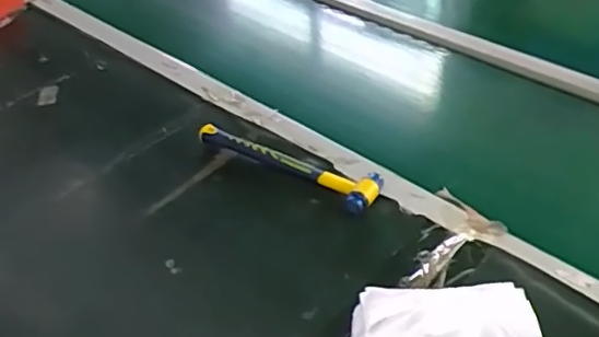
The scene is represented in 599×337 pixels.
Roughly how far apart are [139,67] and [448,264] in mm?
585

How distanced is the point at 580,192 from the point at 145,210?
1.47 meters

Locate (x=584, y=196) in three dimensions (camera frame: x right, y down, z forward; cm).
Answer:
(82.8, 8.1, 176.9)

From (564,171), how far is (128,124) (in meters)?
1.42

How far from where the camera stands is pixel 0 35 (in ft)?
3.43

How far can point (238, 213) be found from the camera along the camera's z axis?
691mm

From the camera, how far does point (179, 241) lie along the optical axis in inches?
26.21

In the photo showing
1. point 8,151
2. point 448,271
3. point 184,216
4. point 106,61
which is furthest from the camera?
point 106,61

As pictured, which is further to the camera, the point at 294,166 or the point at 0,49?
the point at 0,49

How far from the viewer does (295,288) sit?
608 millimetres

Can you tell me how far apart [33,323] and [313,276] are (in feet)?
0.92

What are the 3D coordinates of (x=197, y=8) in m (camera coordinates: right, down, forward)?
(-0.227, -0.355, 1.350)

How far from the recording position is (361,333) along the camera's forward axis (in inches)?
20.25

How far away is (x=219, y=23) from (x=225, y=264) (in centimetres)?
84.9

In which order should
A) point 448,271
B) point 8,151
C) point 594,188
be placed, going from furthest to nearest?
point 594,188 → point 8,151 → point 448,271

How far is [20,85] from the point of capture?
0.91 m

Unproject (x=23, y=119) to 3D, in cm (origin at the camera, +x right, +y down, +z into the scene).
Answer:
(-38.9, -6.9, 85.9)

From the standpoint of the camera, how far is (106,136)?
2.730 feet

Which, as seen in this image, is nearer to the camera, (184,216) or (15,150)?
(184,216)

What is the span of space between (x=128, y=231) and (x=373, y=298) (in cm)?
30.5

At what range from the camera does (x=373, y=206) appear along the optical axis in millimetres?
682

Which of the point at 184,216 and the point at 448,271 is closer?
the point at 448,271

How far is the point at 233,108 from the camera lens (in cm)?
85.3
